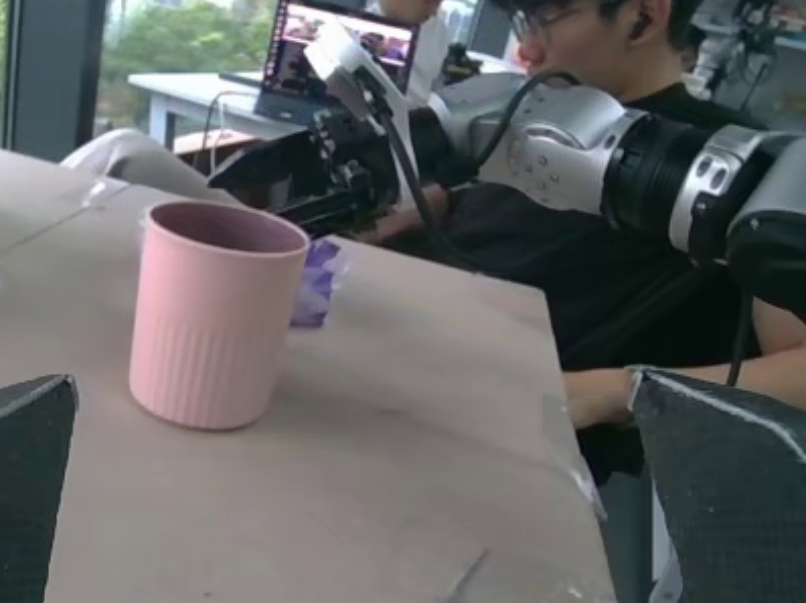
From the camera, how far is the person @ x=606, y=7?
It's 84.6 cm away.

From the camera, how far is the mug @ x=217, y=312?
It's 37.5 cm away.

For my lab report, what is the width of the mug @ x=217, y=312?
Maybe 7.4 cm.

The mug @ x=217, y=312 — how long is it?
Approximately 11.7 cm.

